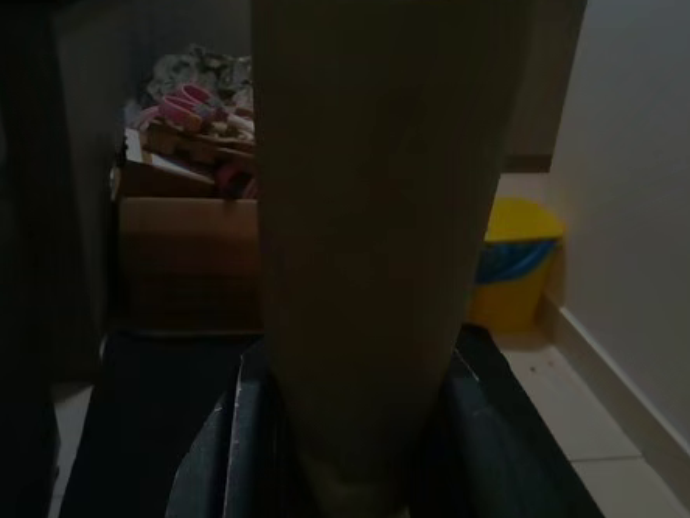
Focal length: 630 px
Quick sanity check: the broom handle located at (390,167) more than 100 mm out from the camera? no
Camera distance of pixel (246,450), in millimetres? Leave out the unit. 76
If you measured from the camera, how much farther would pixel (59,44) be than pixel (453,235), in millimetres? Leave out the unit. 855
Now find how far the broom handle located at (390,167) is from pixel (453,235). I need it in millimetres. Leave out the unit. 10
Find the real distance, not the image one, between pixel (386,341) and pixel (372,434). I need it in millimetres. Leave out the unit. 17
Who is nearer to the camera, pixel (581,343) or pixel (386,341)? pixel (386,341)
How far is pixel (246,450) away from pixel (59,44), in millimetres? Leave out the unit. 1010
